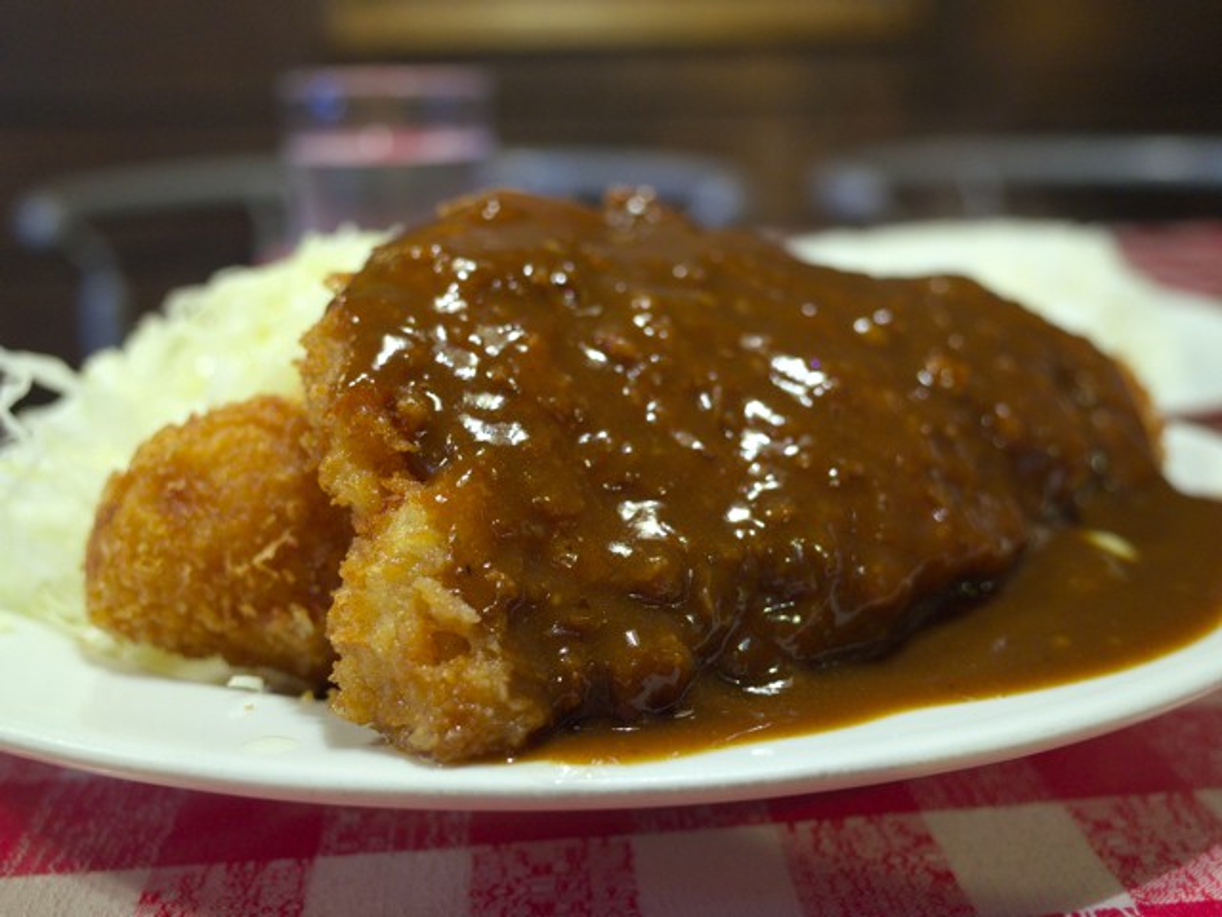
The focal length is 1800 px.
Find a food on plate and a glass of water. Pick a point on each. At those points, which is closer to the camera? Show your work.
Food on plate: pixel (674, 463), depth: about 28.2 cm
Glass of water: pixel (382, 142), depth: about 62.8 cm
Compare the depths: 28.2 < 62.8
Answer: food on plate
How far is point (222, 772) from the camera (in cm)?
24.4
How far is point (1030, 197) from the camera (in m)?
0.88
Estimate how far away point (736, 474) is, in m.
0.28
